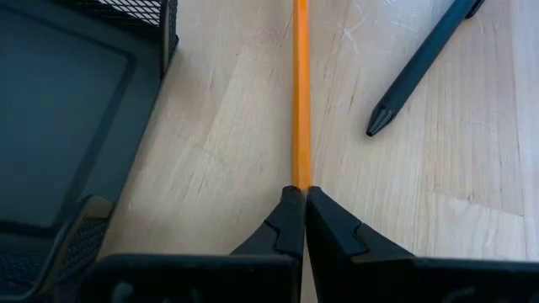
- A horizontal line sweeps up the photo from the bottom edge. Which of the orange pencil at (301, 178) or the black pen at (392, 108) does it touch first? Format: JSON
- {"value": "the orange pencil"}
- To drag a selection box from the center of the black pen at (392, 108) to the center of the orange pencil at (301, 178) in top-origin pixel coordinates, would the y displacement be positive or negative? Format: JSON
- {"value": "positive"}
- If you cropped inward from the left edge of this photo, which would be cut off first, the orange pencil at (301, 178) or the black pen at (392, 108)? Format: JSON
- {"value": "the orange pencil"}
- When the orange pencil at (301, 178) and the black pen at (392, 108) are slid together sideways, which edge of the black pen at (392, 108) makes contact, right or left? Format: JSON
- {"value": "left"}
